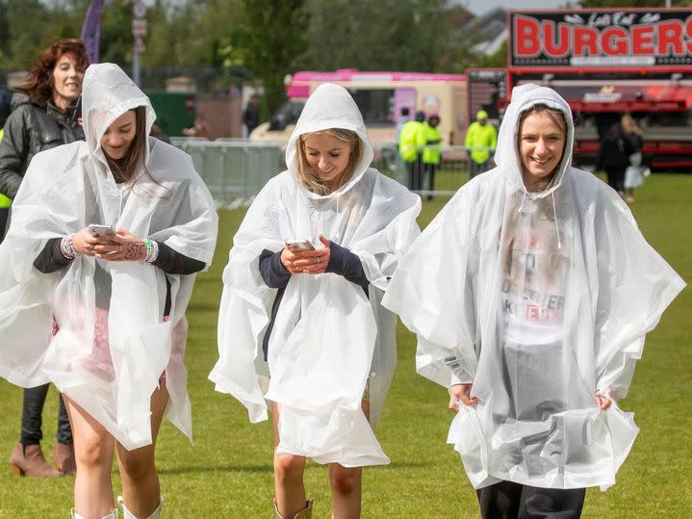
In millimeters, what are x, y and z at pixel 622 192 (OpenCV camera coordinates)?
(5450, -1329, 31613)

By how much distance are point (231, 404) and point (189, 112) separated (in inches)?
1646

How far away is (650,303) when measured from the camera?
203 inches

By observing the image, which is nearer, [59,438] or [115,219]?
[115,219]

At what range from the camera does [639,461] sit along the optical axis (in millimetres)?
8228

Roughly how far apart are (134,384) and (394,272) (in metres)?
0.97

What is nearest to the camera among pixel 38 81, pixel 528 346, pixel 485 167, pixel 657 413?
pixel 528 346

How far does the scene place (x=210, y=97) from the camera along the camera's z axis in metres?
59.5

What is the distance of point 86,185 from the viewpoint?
5615 millimetres

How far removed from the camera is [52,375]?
5.57 metres

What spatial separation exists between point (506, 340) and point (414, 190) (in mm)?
22538

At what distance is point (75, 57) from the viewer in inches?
277

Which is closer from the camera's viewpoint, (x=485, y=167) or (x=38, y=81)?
(x=38, y=81)

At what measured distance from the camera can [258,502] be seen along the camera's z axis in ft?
23.8

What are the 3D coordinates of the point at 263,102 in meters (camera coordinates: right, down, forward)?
(-3.02, -5.73, 58.42)

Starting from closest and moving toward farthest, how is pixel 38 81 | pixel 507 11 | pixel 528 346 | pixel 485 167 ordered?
pixel 528 346
pixel 38 81
pixel 485 167
pixel 507 11

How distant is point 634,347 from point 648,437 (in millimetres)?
3906

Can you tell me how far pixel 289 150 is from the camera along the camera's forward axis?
571cm

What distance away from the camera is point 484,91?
43.5 m

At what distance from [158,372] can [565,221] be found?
4.89ft

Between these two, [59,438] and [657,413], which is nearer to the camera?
[59,438]

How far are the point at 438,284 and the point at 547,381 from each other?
47 cm

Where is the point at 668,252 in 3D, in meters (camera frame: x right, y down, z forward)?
(3.99, -0.08, 19.81)
